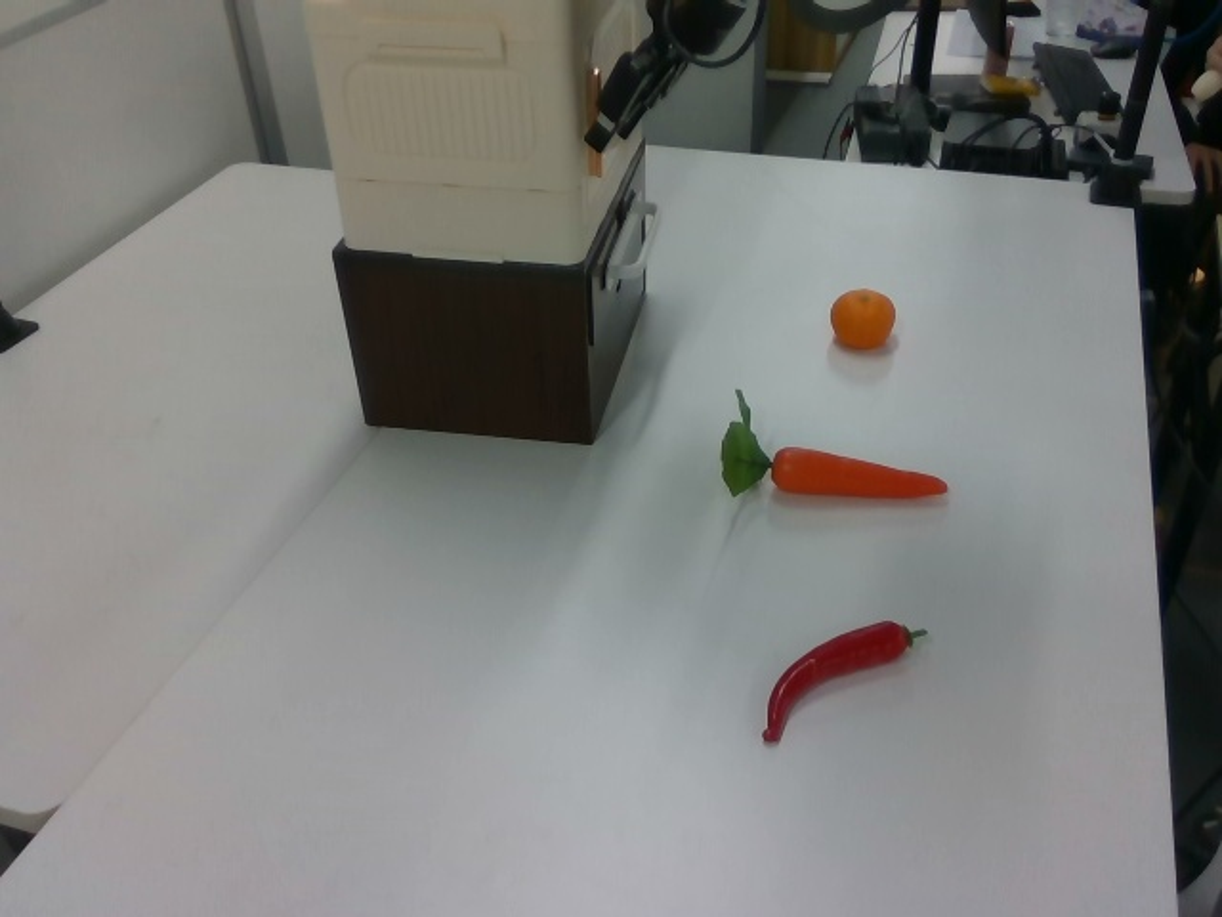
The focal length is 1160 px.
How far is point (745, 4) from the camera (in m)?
0.97
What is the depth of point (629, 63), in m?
0.98
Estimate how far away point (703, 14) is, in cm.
97.3
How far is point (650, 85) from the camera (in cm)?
103.4
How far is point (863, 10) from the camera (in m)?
0.84
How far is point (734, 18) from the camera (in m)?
0.99
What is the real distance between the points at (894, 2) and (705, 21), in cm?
19.1
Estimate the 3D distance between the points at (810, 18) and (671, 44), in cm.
16.2
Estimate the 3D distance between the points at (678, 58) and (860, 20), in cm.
22.9
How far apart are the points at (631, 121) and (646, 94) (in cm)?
8.1
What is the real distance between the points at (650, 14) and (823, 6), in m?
0.20
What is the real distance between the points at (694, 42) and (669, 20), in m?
0.03
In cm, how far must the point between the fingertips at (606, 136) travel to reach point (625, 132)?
2.9
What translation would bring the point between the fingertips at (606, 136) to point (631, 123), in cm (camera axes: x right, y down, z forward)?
2.4, -1.6, 1.3
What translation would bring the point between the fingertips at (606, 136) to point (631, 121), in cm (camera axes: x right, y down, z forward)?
2.4, -1.8, 1.3
